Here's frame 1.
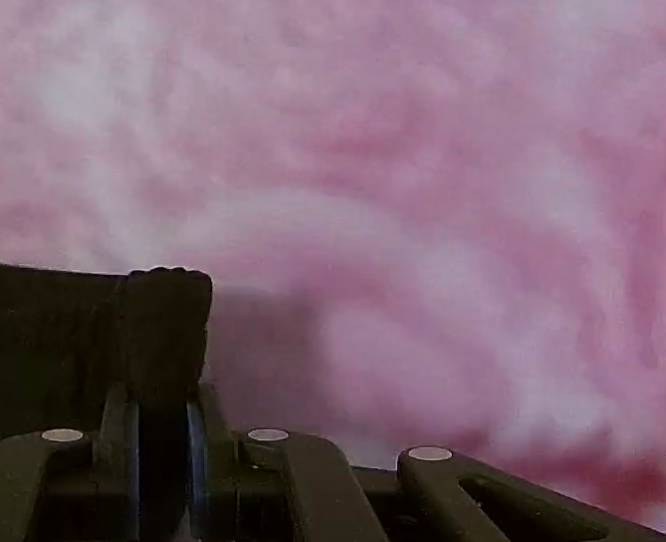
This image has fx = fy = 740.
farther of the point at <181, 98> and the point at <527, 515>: The point at <181, 98>.
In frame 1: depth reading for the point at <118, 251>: 205 millimeters.
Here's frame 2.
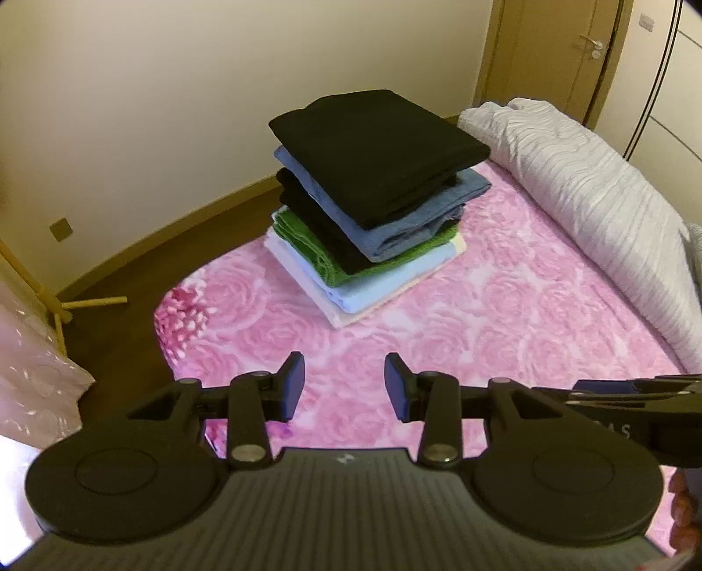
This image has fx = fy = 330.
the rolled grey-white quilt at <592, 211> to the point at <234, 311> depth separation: 128 millimeters.
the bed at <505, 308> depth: 541 millimeters.
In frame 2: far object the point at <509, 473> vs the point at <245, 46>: The point at <245, 46>.
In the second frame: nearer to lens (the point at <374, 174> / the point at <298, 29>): The point at <374, 174>.
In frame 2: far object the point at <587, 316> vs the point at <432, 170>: The point at <587, 316>.
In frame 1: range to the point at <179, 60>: 216 millimeters.
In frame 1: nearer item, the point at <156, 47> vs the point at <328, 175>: The point at <328, 175>.
